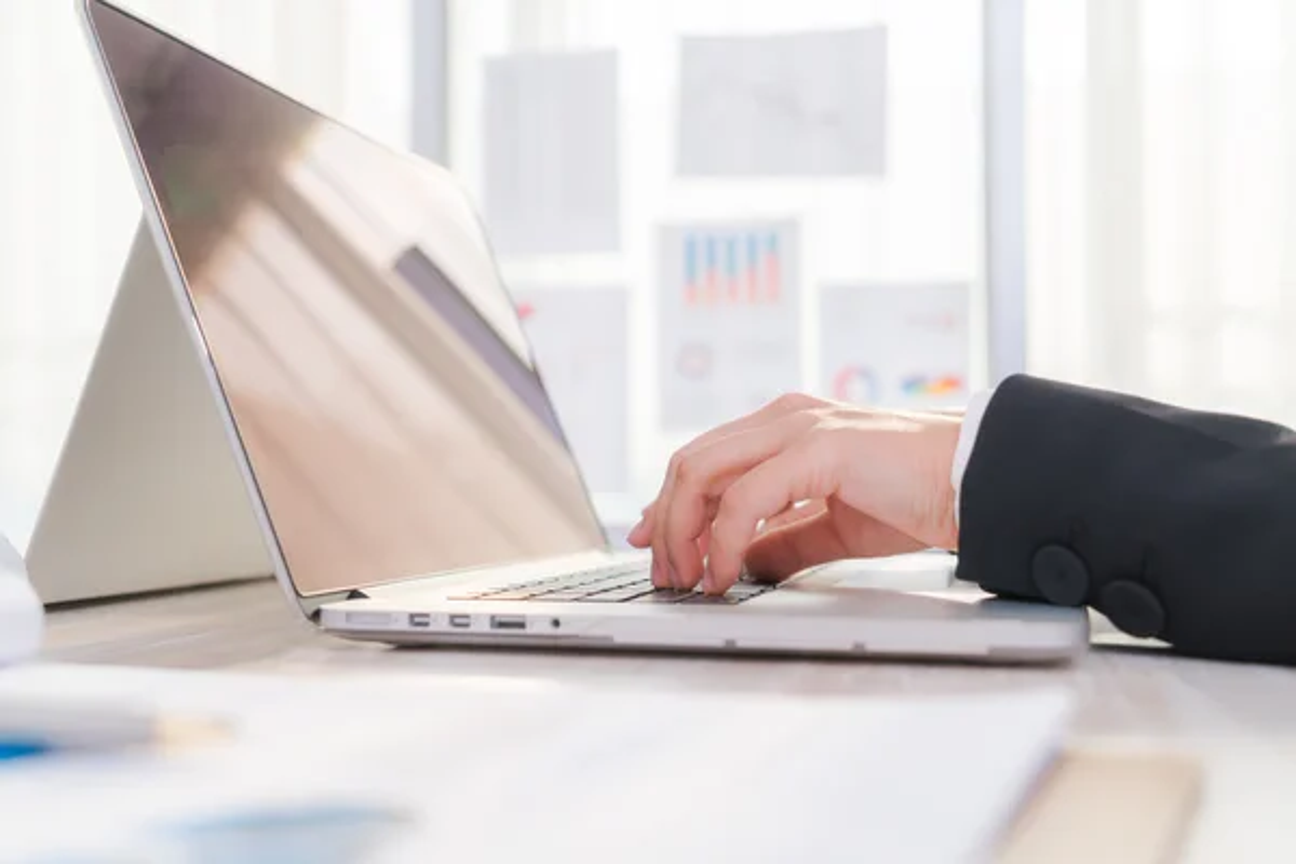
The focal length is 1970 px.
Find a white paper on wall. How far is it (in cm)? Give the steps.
Position in the image: (726, 320)
Endpoints: (707, 426), (746, 223)
Size in pixels = √((746 − 707)² + (426 − 223)²) = 207 px
Actual size ≈ 27.6 cm
Depth = focal length × actual size / size in pixels = 1970 × 27.6 / 207 = 262.7 cm
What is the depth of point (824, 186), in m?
2.610
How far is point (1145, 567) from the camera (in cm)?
106.0
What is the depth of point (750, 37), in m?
2.622
